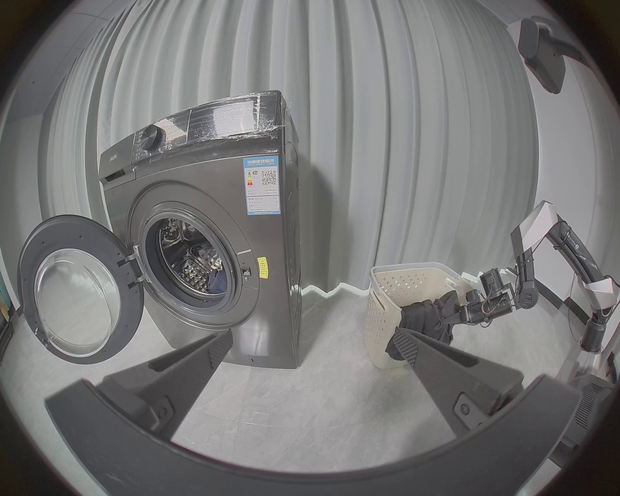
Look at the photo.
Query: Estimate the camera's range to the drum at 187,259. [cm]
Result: Close to 67.9 centimetres.
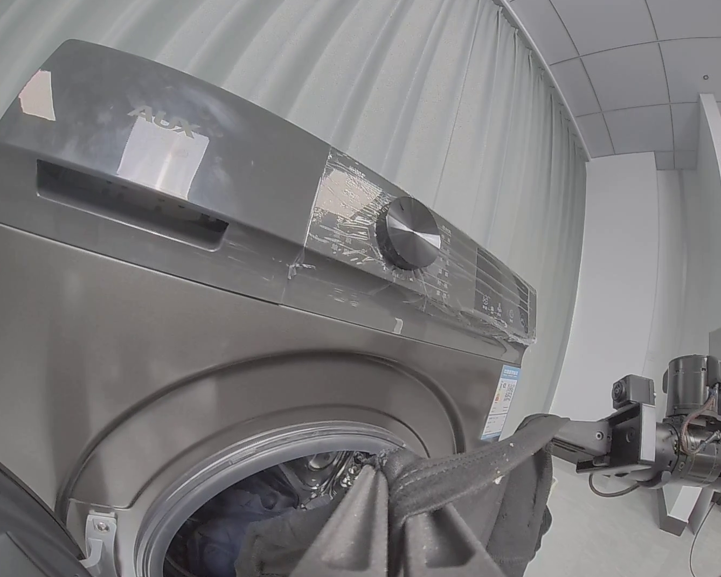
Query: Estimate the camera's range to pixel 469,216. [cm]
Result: Close to 112.4 centimetres.
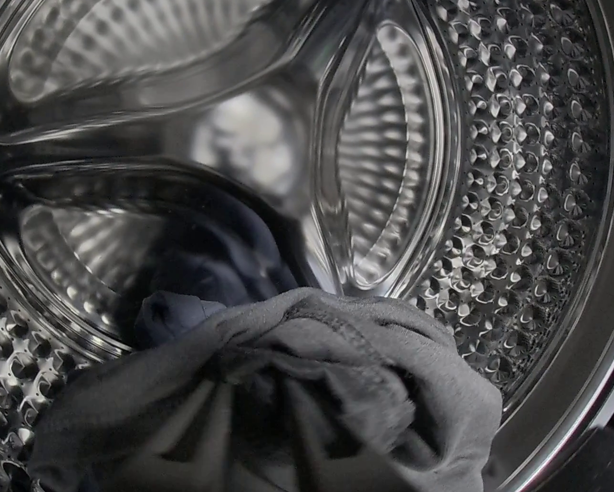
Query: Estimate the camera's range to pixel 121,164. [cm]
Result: Close to 13.9 centimetres.
